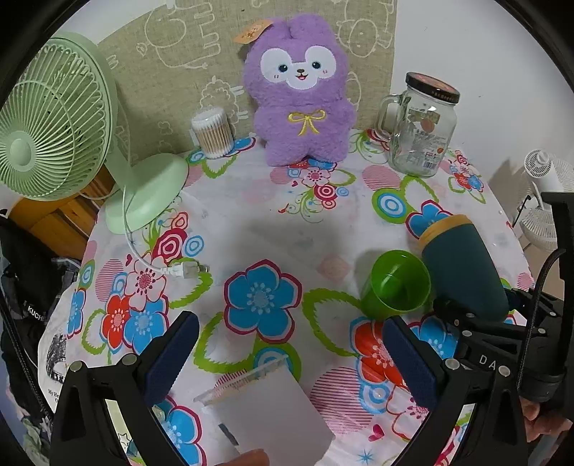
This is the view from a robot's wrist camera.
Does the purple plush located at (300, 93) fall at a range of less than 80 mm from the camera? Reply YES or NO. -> NO
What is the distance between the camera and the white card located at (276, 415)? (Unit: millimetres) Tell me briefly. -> That's 101 mm.
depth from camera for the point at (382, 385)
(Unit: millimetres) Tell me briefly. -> 153 mm from the camera.
